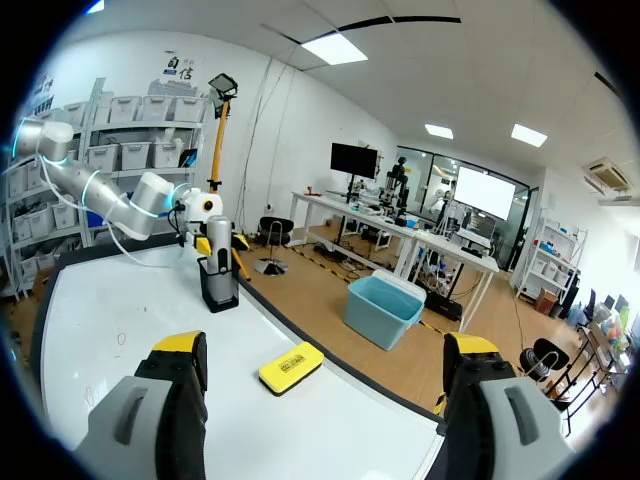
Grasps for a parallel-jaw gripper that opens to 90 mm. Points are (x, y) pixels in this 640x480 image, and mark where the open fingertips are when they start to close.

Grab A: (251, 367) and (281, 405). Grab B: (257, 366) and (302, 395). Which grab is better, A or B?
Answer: B

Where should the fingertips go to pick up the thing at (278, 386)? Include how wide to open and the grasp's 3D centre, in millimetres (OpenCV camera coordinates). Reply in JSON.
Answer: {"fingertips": [[277, 356], [308, 388]], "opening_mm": 81, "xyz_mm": [-54, 207, 295]}

